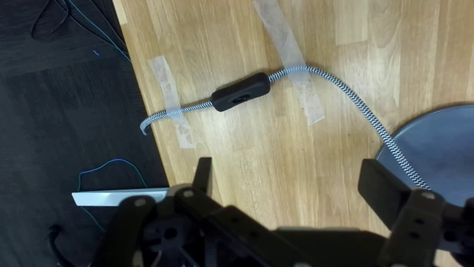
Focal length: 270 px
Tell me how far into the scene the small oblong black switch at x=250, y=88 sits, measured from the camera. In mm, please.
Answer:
Roughly 253 millimetres from the viewpoint.
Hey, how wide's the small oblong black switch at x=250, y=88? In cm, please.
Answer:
Best guess: 1.9 centimetres.
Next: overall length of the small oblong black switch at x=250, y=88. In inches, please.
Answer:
Estimated 2.3 inches.
